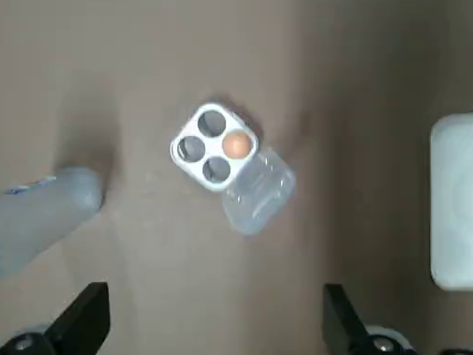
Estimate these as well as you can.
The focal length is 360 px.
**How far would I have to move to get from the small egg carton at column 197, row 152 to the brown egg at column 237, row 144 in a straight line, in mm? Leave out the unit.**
71

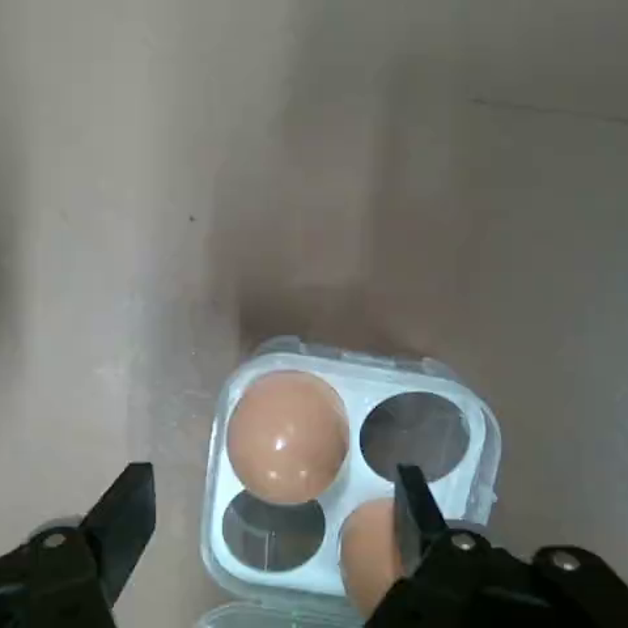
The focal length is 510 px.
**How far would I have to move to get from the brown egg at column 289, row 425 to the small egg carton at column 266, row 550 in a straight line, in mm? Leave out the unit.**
77

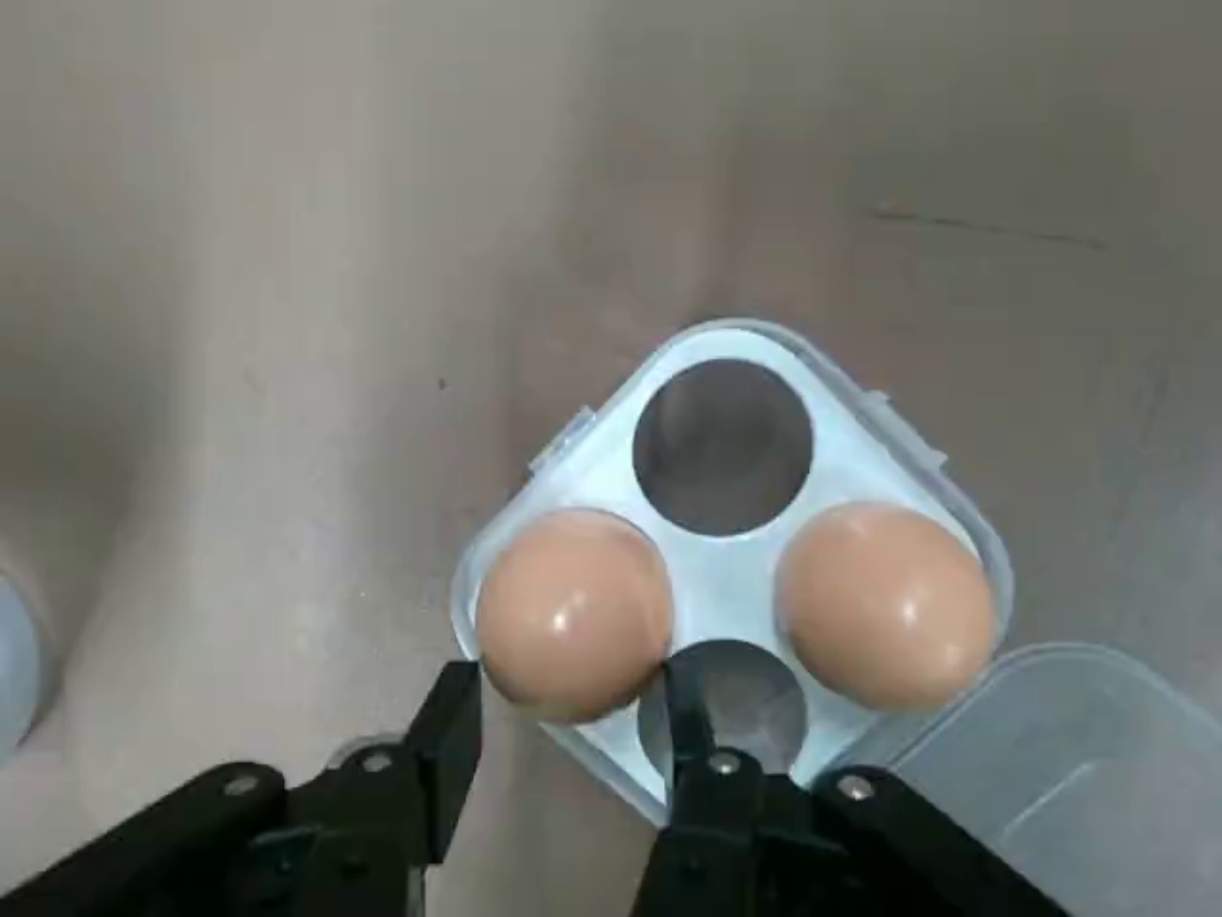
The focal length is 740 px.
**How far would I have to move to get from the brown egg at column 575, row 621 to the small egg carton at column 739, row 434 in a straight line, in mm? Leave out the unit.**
76

